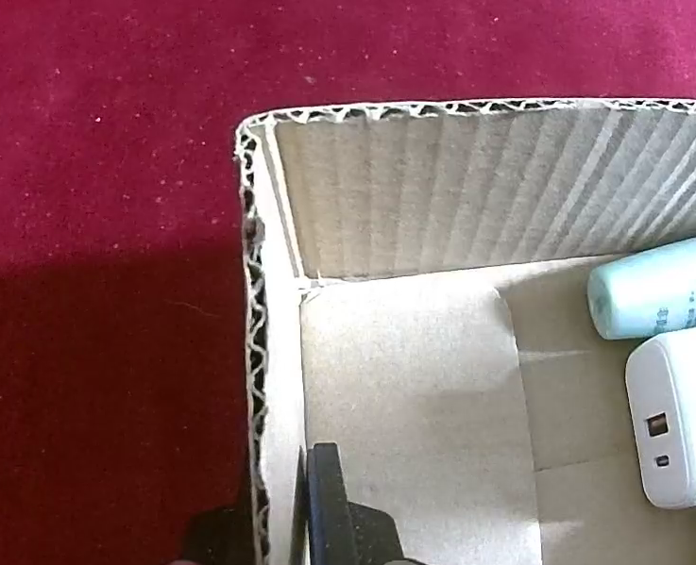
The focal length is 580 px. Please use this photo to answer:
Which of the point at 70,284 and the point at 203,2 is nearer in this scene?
the point at 70,284

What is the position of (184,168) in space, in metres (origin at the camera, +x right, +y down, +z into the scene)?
(-0.049, -0.035, 0.169)

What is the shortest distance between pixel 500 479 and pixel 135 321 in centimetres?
10.4

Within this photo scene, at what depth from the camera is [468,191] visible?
118 mm

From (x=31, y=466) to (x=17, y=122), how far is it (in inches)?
4.86

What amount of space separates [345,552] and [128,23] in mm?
201

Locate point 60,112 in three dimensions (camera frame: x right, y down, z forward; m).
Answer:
(-0.100, -0.062, 0.180)

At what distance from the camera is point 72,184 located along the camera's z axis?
0.168m

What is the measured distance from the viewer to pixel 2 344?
148mm

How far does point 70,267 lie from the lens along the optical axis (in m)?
0.157

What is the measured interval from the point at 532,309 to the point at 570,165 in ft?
0.154

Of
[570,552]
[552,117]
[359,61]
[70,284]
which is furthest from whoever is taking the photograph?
[359,61]

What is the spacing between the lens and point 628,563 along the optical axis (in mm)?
122

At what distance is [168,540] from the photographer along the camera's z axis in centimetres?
12.8

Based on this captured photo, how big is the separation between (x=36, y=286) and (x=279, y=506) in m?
0.116

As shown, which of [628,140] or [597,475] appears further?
[597,475]

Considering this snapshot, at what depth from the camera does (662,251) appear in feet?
0.440

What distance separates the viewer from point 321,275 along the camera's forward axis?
14.7 centimetres

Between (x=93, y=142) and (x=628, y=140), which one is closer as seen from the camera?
(x=628, y=140)

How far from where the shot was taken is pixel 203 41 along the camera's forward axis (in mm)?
190

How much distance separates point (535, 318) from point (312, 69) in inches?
4.18

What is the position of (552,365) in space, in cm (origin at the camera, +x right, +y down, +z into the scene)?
(5.3, 2.1, 14.2)

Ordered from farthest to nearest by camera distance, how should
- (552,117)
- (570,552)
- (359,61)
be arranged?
(359,61), (570,552), (552,117)
